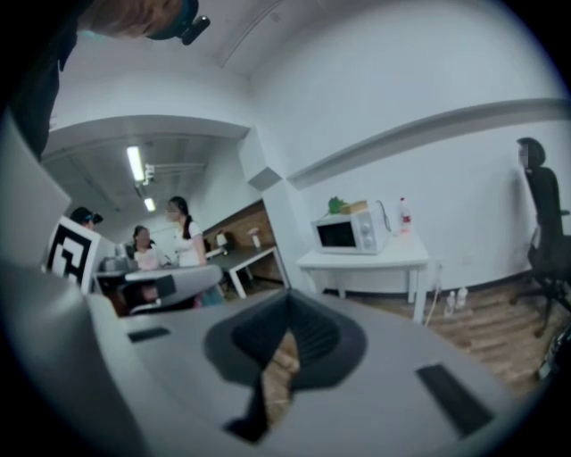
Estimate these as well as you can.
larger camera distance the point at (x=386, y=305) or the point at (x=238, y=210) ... point at (x=238, y=210)
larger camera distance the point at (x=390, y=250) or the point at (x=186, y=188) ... point at (x=186, y=188)
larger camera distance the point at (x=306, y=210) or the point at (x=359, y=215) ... point at (x=306, y=210)
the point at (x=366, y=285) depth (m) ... 1.22
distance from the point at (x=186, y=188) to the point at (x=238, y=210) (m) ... 3.28
